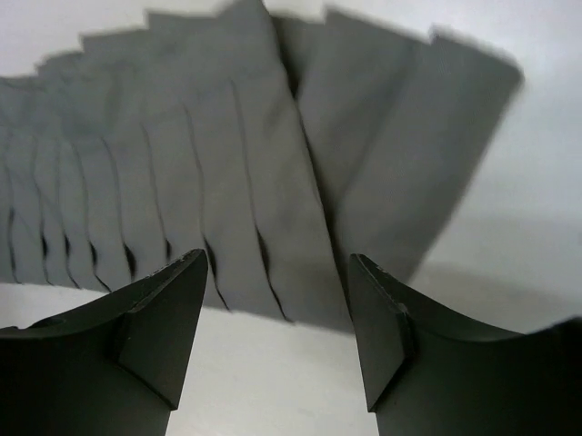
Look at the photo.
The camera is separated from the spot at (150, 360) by 9.3cm.
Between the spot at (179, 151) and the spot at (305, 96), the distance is 9.6cm.
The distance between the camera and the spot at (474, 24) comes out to 17.7cm.
